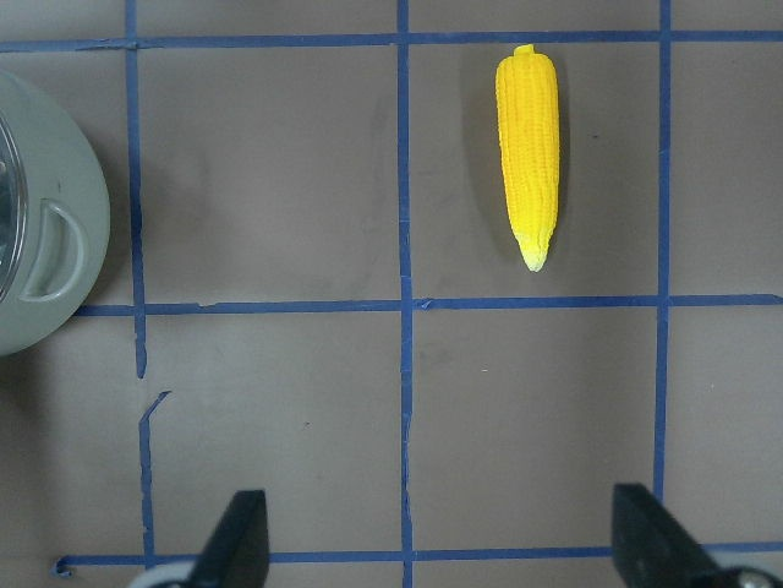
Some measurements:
The lid located at (12, 178), when compared with the corn located at (526, 80) in the photo, sits on the left.
Vertical direction in the photo, the corn located at (526, 80) to the lid located at (12, 178): down.
